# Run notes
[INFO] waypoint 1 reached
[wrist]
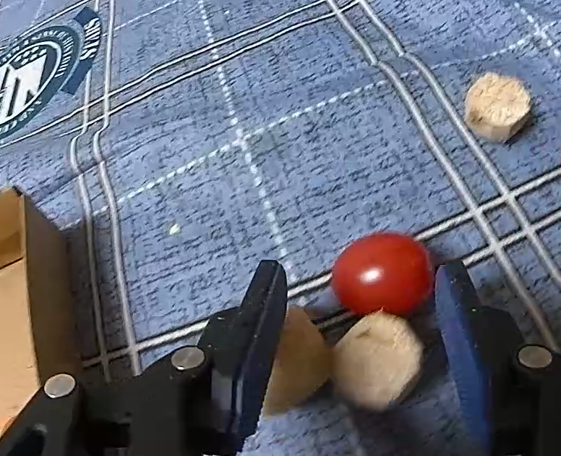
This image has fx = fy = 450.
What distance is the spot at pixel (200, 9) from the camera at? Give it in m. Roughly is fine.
0.26
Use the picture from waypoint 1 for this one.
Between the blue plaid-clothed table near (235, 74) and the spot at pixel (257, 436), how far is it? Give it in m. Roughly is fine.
0.17
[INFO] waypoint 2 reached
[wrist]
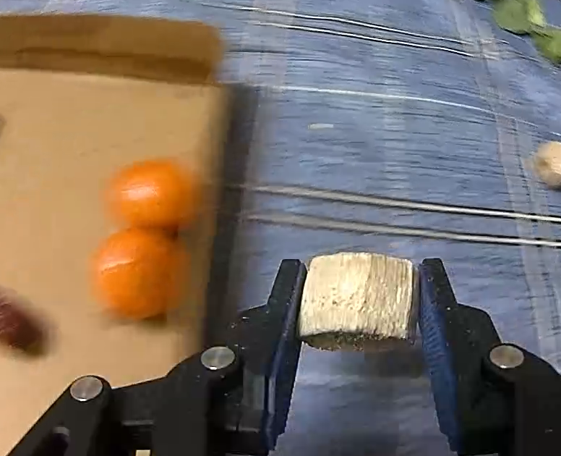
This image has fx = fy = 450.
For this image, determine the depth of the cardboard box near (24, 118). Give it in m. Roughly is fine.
0.21
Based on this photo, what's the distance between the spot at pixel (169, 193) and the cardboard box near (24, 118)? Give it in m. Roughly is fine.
0.12
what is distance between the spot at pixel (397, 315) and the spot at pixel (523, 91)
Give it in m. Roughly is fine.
0.24
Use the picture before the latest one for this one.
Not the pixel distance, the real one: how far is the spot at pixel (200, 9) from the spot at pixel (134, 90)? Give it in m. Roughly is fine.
0.07
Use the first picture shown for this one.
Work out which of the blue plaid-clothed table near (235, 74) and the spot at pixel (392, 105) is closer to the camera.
spot at pixel (392, 105)
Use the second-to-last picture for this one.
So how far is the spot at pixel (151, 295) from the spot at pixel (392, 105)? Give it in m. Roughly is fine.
0.13
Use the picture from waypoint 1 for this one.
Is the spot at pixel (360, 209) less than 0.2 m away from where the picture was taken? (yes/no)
Yes.
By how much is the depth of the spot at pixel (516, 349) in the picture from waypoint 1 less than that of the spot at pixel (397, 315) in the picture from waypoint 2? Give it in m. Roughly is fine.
0.03
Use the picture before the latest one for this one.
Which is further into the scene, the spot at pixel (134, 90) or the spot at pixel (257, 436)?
spot at pixel (134, 90)
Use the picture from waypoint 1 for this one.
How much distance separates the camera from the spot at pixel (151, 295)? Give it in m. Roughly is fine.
0.17
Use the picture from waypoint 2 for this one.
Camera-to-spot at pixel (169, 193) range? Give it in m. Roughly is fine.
0.17
